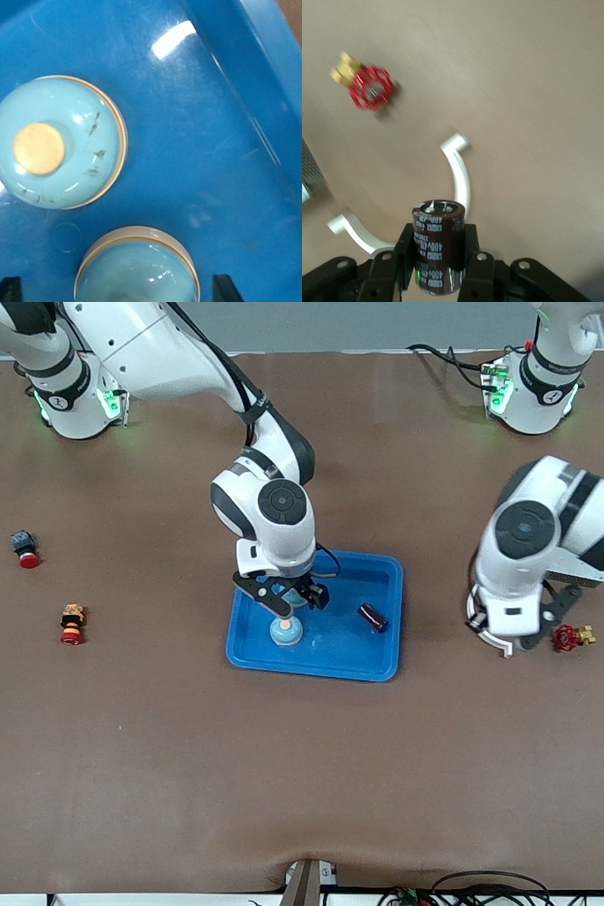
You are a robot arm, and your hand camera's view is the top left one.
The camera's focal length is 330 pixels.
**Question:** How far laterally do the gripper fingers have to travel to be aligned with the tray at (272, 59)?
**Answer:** Right 0.067 m.

